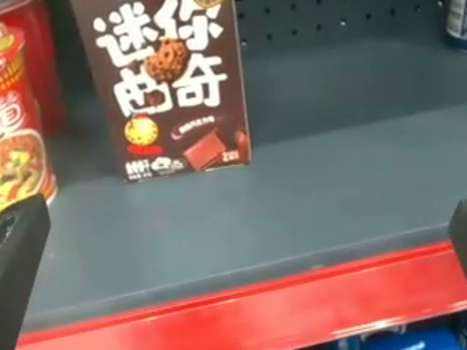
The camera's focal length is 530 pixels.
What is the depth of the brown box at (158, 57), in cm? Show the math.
Physical span ≈ 8.7 cm
Endpoints: (90, 67), (239, 47)
Span in pixels = sqrt((239 - 90)^2 + (67 - 47)^2) = 150 px
Distance from the camera = focal length * physical span / span in pixels = 530 * 8.7 / 150 = 30.7 cm
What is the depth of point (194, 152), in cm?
34.9
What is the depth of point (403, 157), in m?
0.34
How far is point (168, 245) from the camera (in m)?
0.31
